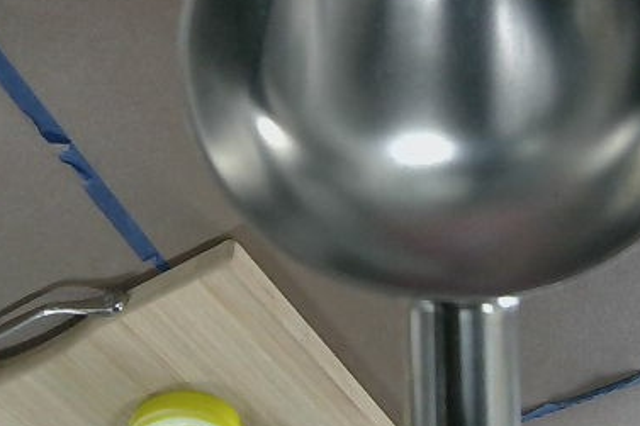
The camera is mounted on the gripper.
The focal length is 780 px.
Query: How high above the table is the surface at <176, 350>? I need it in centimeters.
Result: Its height is 1.7 centimeters.
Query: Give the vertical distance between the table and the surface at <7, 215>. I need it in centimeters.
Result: It's 0.0 centimeters up.
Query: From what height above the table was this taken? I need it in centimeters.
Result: It's 30.5 centimeters up.
